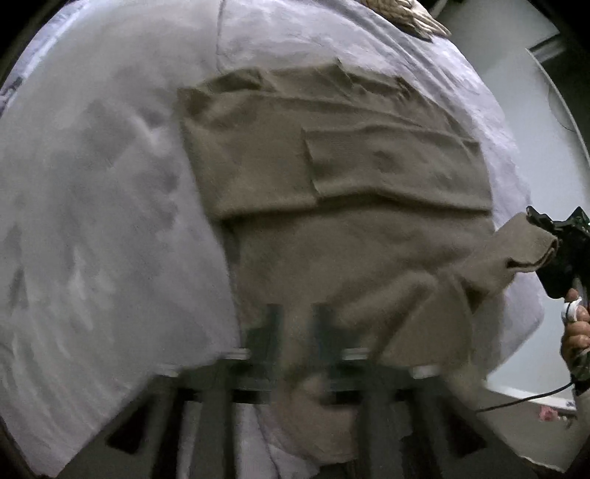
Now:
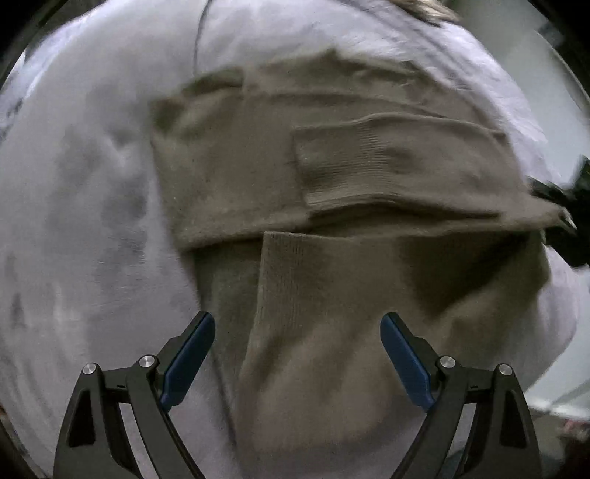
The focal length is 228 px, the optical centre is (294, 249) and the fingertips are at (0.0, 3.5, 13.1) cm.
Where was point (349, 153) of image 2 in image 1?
[347, 152]
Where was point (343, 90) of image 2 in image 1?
[344, 99]
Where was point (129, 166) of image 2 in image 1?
[161, 145]
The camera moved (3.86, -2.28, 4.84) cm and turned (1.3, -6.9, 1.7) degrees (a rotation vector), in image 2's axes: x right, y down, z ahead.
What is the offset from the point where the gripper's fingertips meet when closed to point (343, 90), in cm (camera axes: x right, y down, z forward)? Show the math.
Same point in image 1: (344, 99)
Lens distortion: noticeable, but triangulation still works here
Corrected for the turn = (344, 99) rotated by (-1.3, 6.9, -1.7) degrees = (368, 100)
Disparity in x = 368 − 343 = 25 px
Pixels from centre = 368 − 294 = 74 px
Depth = (focal length × move right − pixels from centre × move ahead) ÷ disparity = (228 × 3.86 − 74 × 4.84) ÷ 25 = (880.08 − 358.16) ÷ 25 = 521.92 ÷ 25 = 20.9 cm
Right of the camera ≈ 5.7 cm
Down from the camera ≈ -18.1 cm
Offset = (right, down, depth) − fingertips = (5.7, -18.1, 20.9) − (0.0, 3.5, 13.1) = (5.7, -21.6, 7.8) cm
Is that point where the fingertips would close? no
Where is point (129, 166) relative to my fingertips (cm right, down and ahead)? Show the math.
Same point in image 1: (161, 145)
Lens distortion: too large to triangulate
Depth by eye ≈ 16.8 cm
Right of the camera ≈ -16.0 cm
Down from the camera ≈ -8.0 cm
Offset = (right, down, depth) − fingertips = (-16.0, -8.0, 16.8) − (0.0, 3.5, 13.1) = (-16.0, -11.5, 3.7) cm
Is that point where the fingertips would close? no
